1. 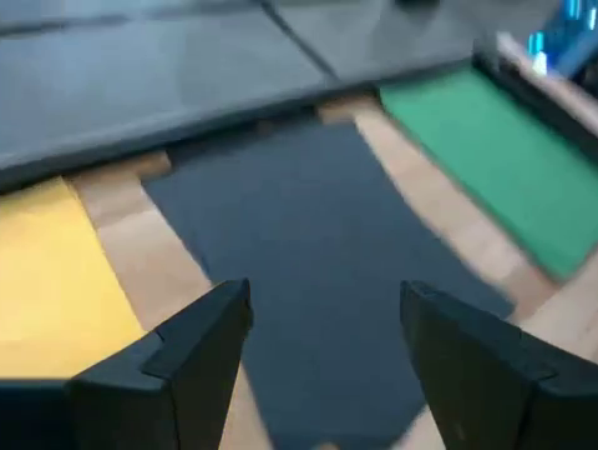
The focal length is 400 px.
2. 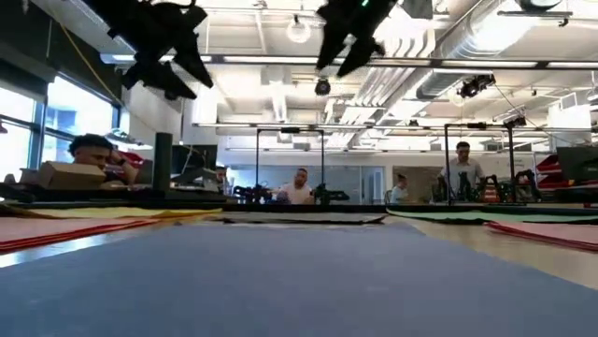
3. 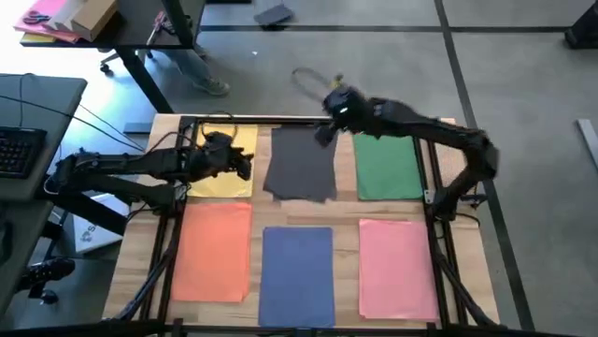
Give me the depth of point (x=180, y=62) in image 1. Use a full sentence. The distance between the camera and point (x=180, y=62) in image 1 comes out to 70.9 inches.
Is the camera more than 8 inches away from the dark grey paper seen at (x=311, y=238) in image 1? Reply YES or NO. YES
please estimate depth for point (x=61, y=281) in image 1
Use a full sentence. The range from the camera to point (x=61, y=281) in image 1 is 11.8 inches.
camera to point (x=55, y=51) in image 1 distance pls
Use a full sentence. From the lens, point (x=55, y=51) in image 1 is about 64.2 inches away.
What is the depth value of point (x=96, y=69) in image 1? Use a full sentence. The photo places point (x=96, y=69) in image 1 at a depth of 64.2 inches.
